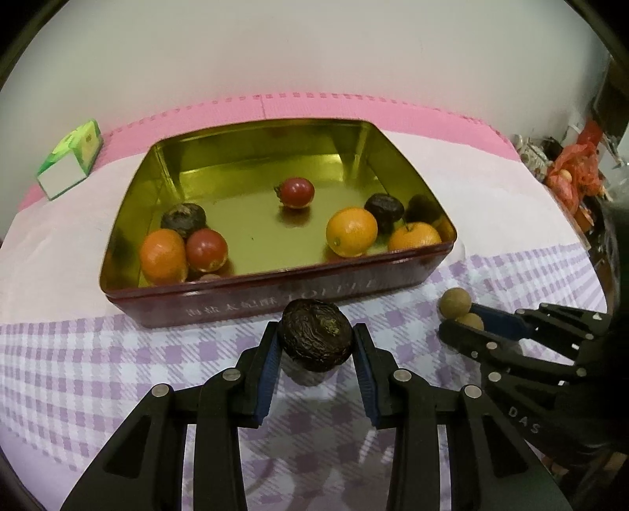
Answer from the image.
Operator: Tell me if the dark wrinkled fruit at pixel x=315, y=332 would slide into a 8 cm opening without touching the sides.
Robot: yes
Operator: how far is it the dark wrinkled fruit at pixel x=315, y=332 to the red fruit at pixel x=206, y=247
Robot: about 9.5 cm
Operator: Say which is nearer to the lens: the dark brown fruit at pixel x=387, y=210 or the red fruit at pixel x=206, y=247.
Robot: the red fruit
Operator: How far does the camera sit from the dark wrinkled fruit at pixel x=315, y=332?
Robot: about 10.2 cm
